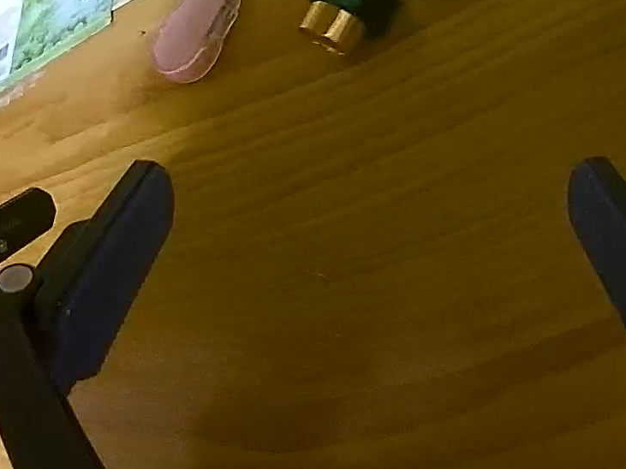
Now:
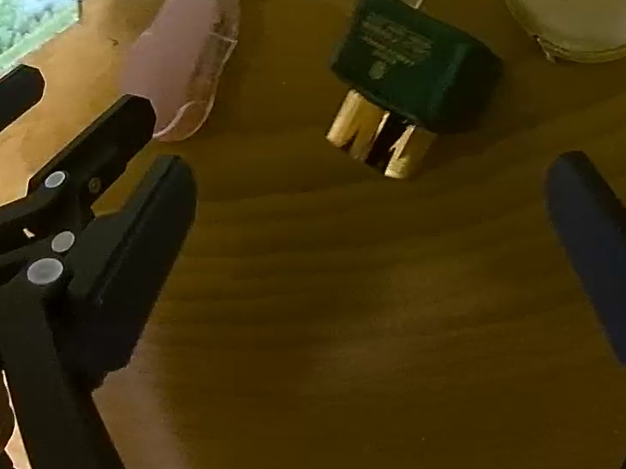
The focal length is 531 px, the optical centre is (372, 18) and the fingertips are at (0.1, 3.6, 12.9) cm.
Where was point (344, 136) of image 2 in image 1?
[312, 24]
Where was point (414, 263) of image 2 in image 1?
[351, 121]
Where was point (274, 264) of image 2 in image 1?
[257, 146]
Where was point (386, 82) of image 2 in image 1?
out of view
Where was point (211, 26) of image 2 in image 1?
[223, 1]
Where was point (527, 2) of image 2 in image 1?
out of view
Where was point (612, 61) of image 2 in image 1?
out of view
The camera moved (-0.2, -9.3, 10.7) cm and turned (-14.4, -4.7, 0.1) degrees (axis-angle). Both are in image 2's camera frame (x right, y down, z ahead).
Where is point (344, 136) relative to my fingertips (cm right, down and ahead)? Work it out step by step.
In image 1: (312, 24)
Lens distortion: small
With the camera's turn undone = (312, 24) rotated by (14.4, 4.7, -0.1) degrees = (355, -112)
Disparity in y = -112 - 136 = -248 px
Pixels from centre = -112 - 18 = -130 px
Depth = (focal length · move down - pixels from centre · move ahead) / disparity = (531 · (-9.3) - (-130) · 10.7) / (-248) = (-4938.3 - (-1391)) / (-248) = -3547.3 / (-248) = 14.3 cm
Right of the camera = (x - centre x) · depth / focal length = (344 - 372) · 14.3 / 531 = -0.8 cm
Down from the camera = (y - centre y) · depth / focal length = (136 - 18) · 14.3 / 531 = 3.2 cm
From the fingertips = (right, down, depth) - fingertips = (-0.8, 3.2, 14.3) - (0.1, 3.6, 12.9) = (-0.9, -0.4, 1.4) cm
If I closed now, would that point be between the fingertips? maybe
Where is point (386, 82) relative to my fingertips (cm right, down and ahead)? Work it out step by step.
In image 1: out of view, so can't triangulate
Depth by eye ≈ 13.3 cm
Right of the camera = (x - centre x) · depth / focal length = (386 - 372) · 13.3 / 531 = 0.4 cm
Down from the camera = (y - centre y) · depth / focal length = (82 - 18) · 13.3 / 531 = 1.6 cm
From the fingertips = (right, down, depth) - fingertips = (0.4, 1.6, 13.3) - (0.1, 3.6, 12.9) = (0.3, -2.0, 0.4) cm
If I closed now, would that point be between the fingertips? no
